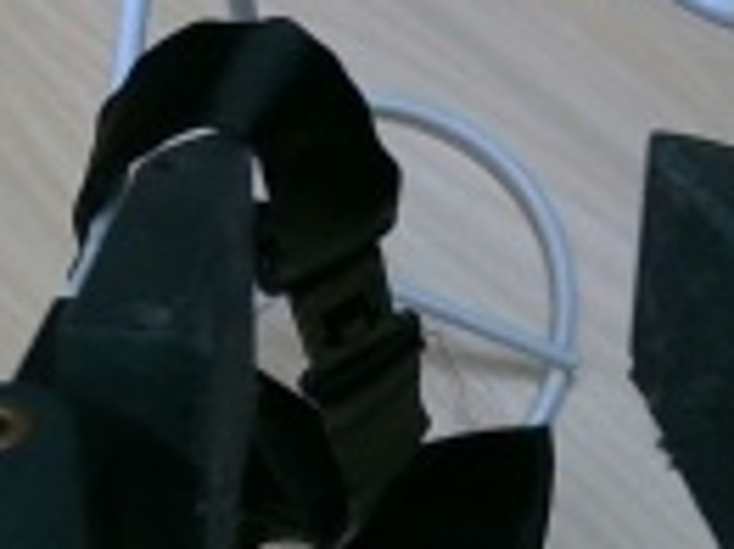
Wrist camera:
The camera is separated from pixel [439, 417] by 13 in.
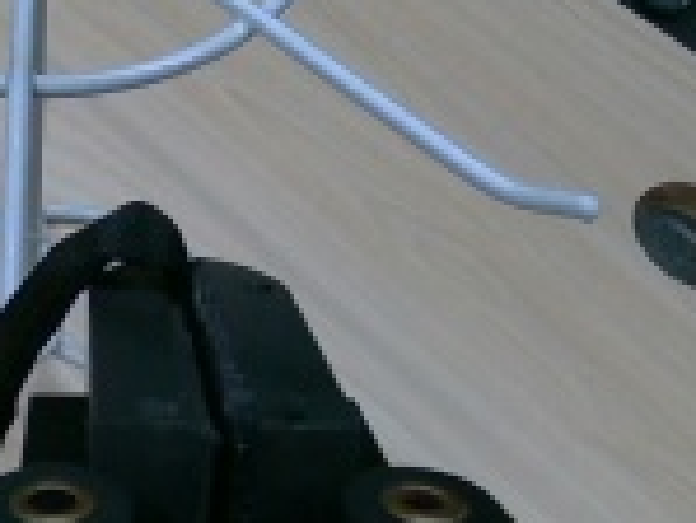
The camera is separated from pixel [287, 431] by 3 in.
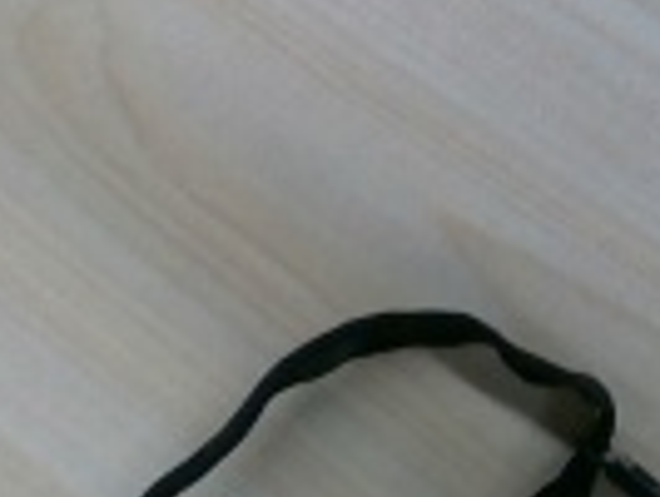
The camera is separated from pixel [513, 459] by 7 in.
